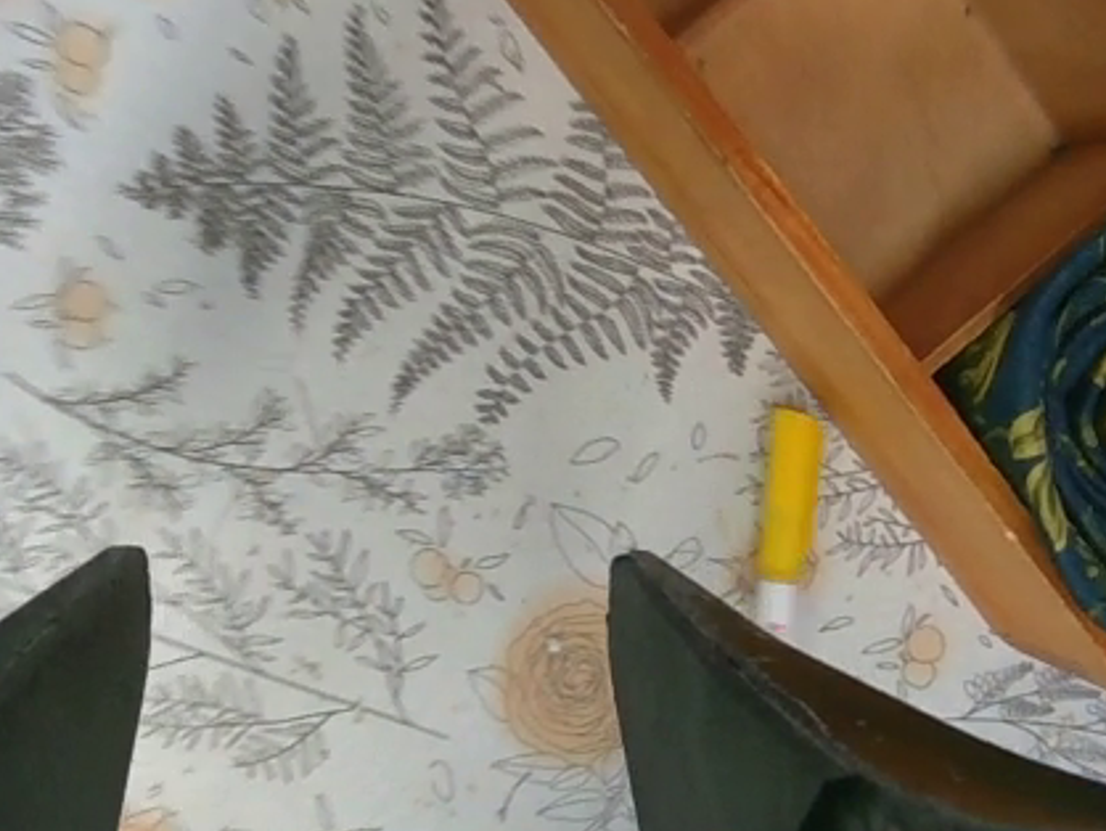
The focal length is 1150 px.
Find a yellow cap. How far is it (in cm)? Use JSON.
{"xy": [797, 440], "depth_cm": 27.6}
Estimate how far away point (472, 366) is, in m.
0.28
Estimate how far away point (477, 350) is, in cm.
28.0
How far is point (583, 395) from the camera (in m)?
0.28
